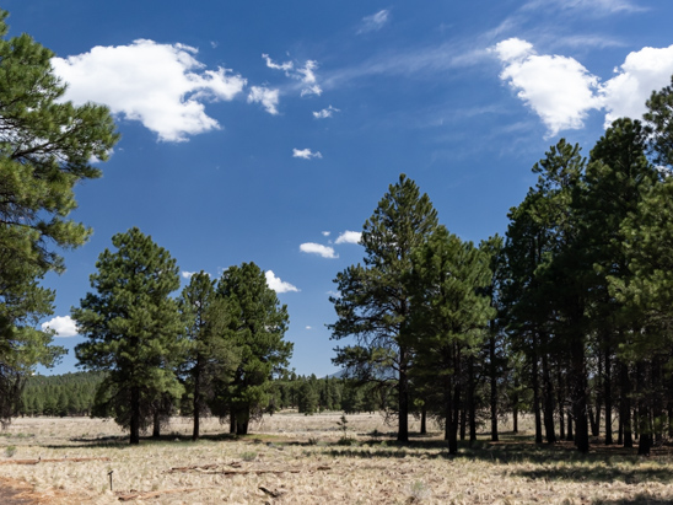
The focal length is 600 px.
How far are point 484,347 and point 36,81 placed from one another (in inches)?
894

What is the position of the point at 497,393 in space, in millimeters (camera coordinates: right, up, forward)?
(8501, -7426, 31707)

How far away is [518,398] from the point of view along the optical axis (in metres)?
36.4

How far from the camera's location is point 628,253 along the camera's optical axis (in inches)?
746

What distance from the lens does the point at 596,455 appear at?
2365 centimetres

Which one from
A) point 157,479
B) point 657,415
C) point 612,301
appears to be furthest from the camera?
point 612,301

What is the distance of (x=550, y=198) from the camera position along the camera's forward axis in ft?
101

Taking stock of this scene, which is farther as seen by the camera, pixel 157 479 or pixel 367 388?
pixel 367 388

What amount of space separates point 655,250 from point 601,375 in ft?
42.1

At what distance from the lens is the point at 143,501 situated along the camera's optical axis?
1220 centimetres

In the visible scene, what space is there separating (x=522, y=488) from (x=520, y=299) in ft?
54.3

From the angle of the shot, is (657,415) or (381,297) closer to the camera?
(657,415)

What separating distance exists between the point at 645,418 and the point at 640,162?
10.0 metres

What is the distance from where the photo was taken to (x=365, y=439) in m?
34.7

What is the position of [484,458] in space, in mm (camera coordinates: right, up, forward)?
(5458, -7598, 22218)

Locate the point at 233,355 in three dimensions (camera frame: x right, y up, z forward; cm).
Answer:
(-637, -643, 3774)

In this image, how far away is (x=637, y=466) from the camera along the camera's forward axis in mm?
18979

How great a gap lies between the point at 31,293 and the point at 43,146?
652 inches

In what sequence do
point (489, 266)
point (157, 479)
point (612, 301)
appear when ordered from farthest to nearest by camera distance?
1. point (489, 266)
2. point (612, 301)
3. point (157, 479)

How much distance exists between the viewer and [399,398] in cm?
3147

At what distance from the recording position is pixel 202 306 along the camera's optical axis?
40.1 meters

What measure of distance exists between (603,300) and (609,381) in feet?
19.5
